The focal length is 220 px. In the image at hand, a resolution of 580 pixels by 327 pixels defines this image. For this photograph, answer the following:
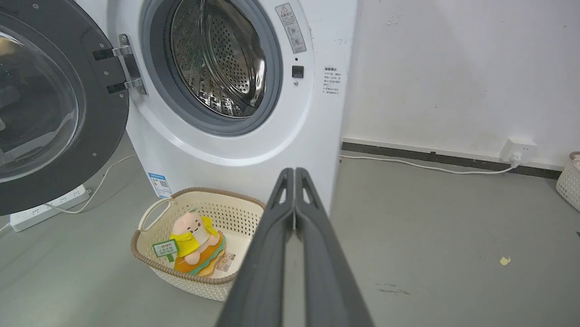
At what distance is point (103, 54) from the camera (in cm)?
47.0

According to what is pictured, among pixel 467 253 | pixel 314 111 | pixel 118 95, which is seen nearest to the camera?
pixel 314 111

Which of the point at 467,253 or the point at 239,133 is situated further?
the point at 467,253

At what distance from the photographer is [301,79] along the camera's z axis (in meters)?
0.432

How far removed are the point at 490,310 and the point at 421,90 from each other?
0.716 metres

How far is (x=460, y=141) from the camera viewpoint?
90.2 cm

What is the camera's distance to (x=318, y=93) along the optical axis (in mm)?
418

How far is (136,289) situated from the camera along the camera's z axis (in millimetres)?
563

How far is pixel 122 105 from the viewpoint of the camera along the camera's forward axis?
0.526 metres

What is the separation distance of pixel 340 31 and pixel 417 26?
581mm

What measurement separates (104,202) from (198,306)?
60.4cm

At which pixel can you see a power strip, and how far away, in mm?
(45, 211), 759 mm

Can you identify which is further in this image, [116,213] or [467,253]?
[116,213]

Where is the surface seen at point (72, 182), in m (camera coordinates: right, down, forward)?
(-0.506, 0.051, 0.507)

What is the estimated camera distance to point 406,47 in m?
0.783

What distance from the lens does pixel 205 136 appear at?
1.924 ft

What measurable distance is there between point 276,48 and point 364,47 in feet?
1.804

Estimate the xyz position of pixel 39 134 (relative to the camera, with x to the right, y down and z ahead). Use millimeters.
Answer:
(-518, -54, 440)
